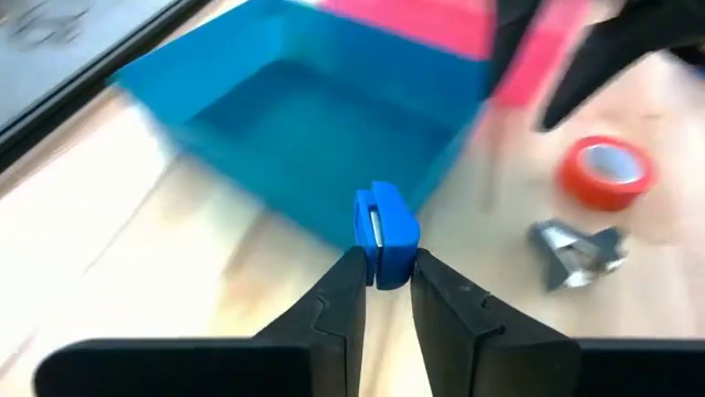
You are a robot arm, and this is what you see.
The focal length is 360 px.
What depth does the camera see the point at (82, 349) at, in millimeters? roughly 35 millimeters
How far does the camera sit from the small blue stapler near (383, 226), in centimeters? roughly 10.5 centimeters
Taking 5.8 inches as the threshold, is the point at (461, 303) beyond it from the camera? no
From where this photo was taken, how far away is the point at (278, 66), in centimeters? roughly 39.2 centimeters
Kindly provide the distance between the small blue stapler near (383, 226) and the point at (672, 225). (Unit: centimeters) roughly 29.1 centimeters
